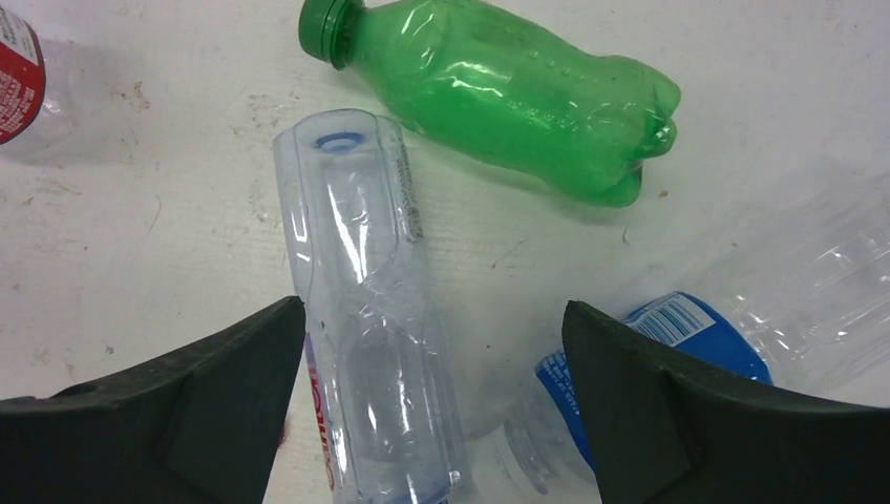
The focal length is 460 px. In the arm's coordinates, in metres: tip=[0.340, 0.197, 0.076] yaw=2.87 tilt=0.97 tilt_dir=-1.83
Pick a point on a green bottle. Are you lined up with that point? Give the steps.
Green bottle: at (557, 112)
Spot straight below the gripper: (437, 303)
Error right in the image ≈ 0.048 m
Error up in the image ≈ 0.074 m
Image right, in the arm's axes = (cos(yaw), sin(yaw)) = (cos(2.87), sin(2.87)) = (-0.963, 0.268)
Image up, in the arm's axes = (-sin(yaw), cos(yaw)) = (-0.268, -0.963)
Move = error right × image right + error up × image up = 0.048 × (-0.963, 0.268) + 0.074 × (-0.268, -0.963) = (-0.066, -0.058) m
Target = tip + move = (0.340, 0.197) + (-0.066, -0.058) = (0.274, 0.139) m
Distance to move = √((-0.066)² + (-0.058)²) = 0.088 m
Lined up (within 0.02 m)? 0.088 ≥ 0.02, so no
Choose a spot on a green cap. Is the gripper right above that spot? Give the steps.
Green cap: at (319, 44)
Spot straight below the gripper: (437, 303)
Error right in the image ≈ -0.050 m
Error up in the image ≈ 0.112 m
Image right, in the arm's axes = (cos(yaw), sin(yaw)) = (cos(2.87), sin(2.87)) = (-0.963, 0.268)
Image up, in the arm's axes = (-sin(yaw), cos(yaw)) = (-0.268, -0.963)
Move = error right × image right + error up × image up = -0.050 × (-0.963, 0.268) + 0.112 × (-0.268, -0.963) = (0.018, -0.121) m
Target = tip + move = (0.340, 0.197) + (0.018, -0.121) = (0.358, 0.076) m
Distance to move = √(0.018² + (-0.121)²) = 0.122 m
Lined up (within 0.02 m)? 0.122 ≥ 0.02, so no
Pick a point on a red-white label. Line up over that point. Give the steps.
Red-white label: at (23, 72)
Spot straight below the gripper: (437, 303)
Error right in the image ≈ -0.180 m
Error up in the image ≈ 0.101 m
Image right, in the arm's axes = (cos(yaw), sin(yaw)) = (cos(2.87), sin(2.87)) = (-0.963, 0.268)
Image up, in the arm's axes = (-sin(yaw), cos(yaw)) = (-0.268, -0.963)
Move = error right × image right + error up × image up = -0.180 × (-0.963, 0.268) + 0.101 × (-0.268, -0.963) = (0.146, -0.146) m
Target = tip + move = (0.340, 0.197) + (0.146, -0.146) = (0.486, 0.051) m
Distance to move = √(0.146² + (-0.146)²) = 0.206 m
Lined up already (within 0.02 m)? 0.206 ≥ 0.02, so no
